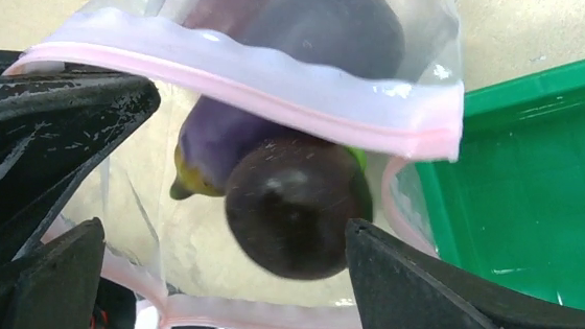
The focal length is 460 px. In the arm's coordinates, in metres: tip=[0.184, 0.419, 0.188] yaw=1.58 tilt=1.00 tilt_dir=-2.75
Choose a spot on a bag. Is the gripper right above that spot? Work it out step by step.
Bag: at (263, 60)
Spot straight below the gripper: (266, 233)
Offset right in the image: about 0.035 m
Offset up in the image: about 0.044 m
Image right, in the arm's axes = (cos(yaw), sin(yaw)) = (cos(1.58), sin(1.58)) = (-0.009, 1.000)
Image up, in the arm's axes = (-sin(yaw), cos(yaw)) = (-1.000, -0.009)
Move = offset right * image right + offset up * image up = 0.035 * (-0.009, 1.000) + 0.044 * (-1.000, -0.009) = (-0.044, 0.035) m
New position = tip + move = (0.184, 0.419) + (-0.044, 0.035) = (0.140, 0.454) m
Distance to move = sqrt((-0.044)^2 + 0.035^2) = 0.056 m
Lined up (within 0.02 m)? 0.056 >= 0.02, so no
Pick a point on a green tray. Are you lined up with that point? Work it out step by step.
Green tray: at (546, 203)
Spot straight below the gripper: (266, 233)
Offset right in the image: about 0.103 m
Offset up in the image: about 0.011 m
Image right, in the arm's axes = (cos(yaw), sin(yaw)) = (cos(1.58), sin(1.58)) = (-0.009, 1.000)
Image up, in the arm's axes = (-sin(yaw), cos(yaw)) = (-1.000, -0.009)
Move = offset right * image right + offset up * image up = 0.103 * (-0.009, 1.000) + 0.011 * (-1.000, -0.009) = (-0.012, 0.103) m
New position = tip + move = (0.184, 0.419) + (-0.012, 0.103) = (0.172, 0.522) m
Distance to move = sqrt((-0.012)^2 + 0.103^2) = 0.104 m
Lined up (within 0.02 m)? 0.104 >= 0.02, so no
